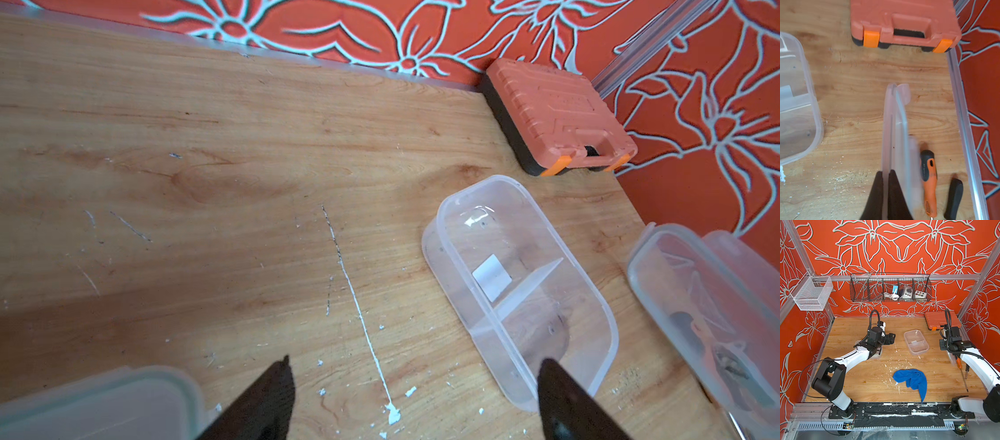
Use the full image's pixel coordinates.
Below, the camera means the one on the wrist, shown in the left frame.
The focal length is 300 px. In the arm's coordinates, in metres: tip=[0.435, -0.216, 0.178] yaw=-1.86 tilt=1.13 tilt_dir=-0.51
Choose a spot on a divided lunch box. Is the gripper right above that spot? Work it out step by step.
Divided lunch box: at (487, 234)
Going straight down, the gripper lands at: (318, 405)
Error right in the picture ~ 0.172 m
Error up in the picture ~ 0.168 m
Picture right, in the arm's axes = (cos(yaw), sin(yaw)) = (cos(-1.86), sin(-1.86)) = (-0.285, -0.958)
Picture up, in the arm's axes = (-sin(yaw), cos(yaw)) = (0.958, -0.285)
Move = error right * picture right + error up * picture up = 0.172 * (-0.285, -0.958) + 0.168 * (0.958, -0.285) = (0.112, -0.213) m
Target = tip + move = (0.435, -0.216) + (0.112, -0.213) = (0.547, -0.429) m
Distance to move = sqrt(0.112**2 + (-0.213)**2) = 0.241 m
Lined up (within 0.02 m)? 0.241 >= 0.02, so no
